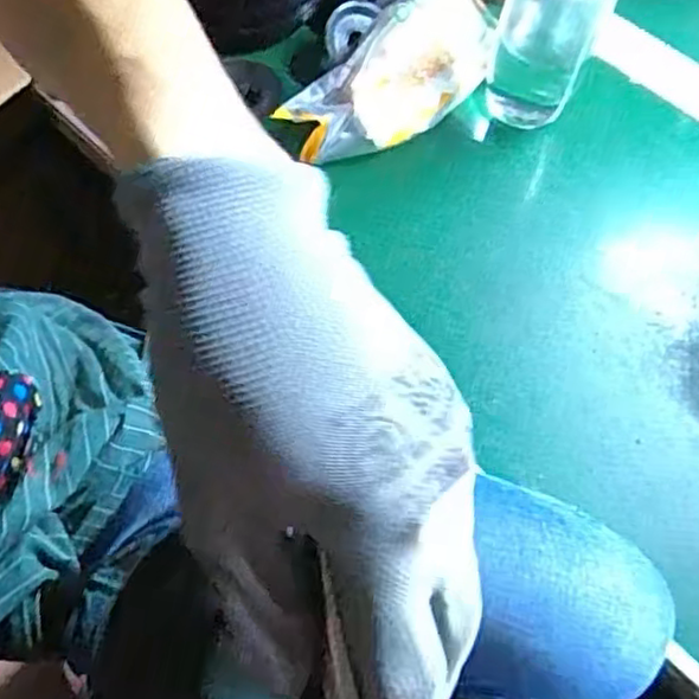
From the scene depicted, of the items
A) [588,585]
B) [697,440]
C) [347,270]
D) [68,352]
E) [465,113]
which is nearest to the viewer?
[347,270]

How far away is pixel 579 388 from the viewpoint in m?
0.536

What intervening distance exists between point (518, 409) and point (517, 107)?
0.243 m

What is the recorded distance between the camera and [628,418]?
53.1 centimetres

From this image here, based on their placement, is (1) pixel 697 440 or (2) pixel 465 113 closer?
(1) pixel 697 440

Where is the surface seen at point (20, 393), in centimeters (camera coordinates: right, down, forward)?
(-17.2, 2.3, 39.8)

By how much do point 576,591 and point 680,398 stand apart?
210mm

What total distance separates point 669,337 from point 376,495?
0.422 m

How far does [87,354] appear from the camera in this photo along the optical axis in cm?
46.2

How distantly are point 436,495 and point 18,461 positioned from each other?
29.6 centimetres

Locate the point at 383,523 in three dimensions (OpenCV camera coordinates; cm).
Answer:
(0.8, 4.1, 19.0)

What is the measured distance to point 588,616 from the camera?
376mm

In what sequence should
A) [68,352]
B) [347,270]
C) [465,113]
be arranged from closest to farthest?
[347,270], [68,352], [465,113]

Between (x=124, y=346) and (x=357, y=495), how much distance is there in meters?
0.310

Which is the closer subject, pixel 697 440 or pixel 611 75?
pixel 697 440

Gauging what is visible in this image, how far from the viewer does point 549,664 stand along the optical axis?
0.379 meters

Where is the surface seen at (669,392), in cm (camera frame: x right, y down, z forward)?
(21.2, 2.8, 53.7)

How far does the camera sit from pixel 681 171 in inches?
24.15

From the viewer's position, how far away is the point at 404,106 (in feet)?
1.879

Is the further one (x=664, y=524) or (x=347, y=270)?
(x=664, y=524)

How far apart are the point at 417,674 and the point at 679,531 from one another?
353 mm

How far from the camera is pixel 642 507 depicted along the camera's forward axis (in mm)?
509

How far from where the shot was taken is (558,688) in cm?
38.4
